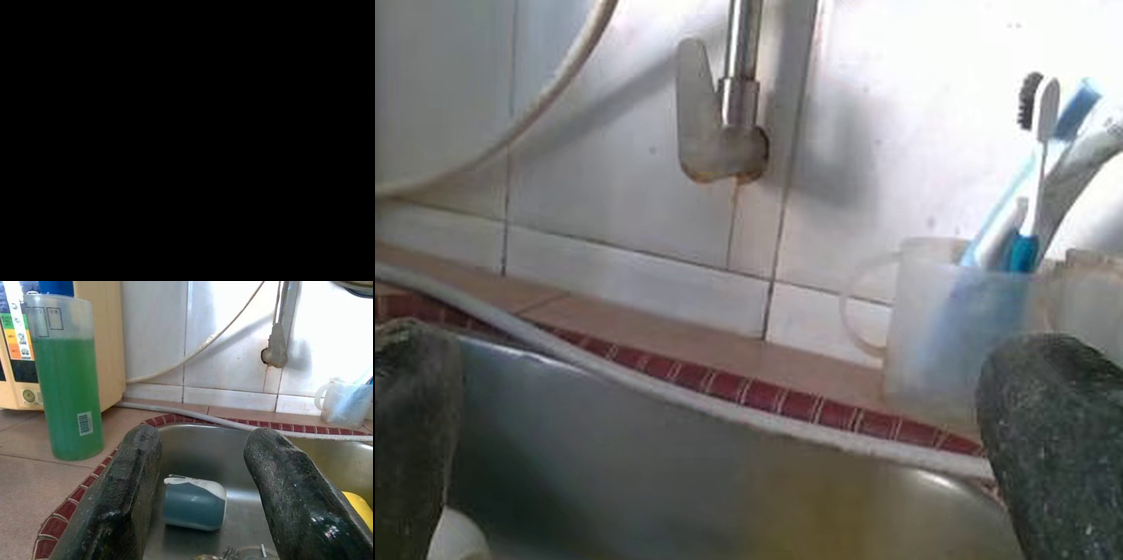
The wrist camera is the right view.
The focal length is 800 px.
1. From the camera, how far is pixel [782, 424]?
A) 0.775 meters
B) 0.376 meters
B) 0.376 meters
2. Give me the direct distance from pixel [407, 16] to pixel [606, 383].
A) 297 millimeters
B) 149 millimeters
A) 297 millimeters
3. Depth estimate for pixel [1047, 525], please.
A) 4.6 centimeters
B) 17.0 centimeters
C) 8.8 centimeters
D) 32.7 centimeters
C) 8.8 centimeters
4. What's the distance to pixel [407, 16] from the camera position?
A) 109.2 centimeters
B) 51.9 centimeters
B) 51.9 centimeters
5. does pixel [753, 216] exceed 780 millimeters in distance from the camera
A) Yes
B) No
B) No
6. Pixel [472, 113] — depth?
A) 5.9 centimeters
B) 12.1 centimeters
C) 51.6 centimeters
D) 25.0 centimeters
C) 51.6 centimeters
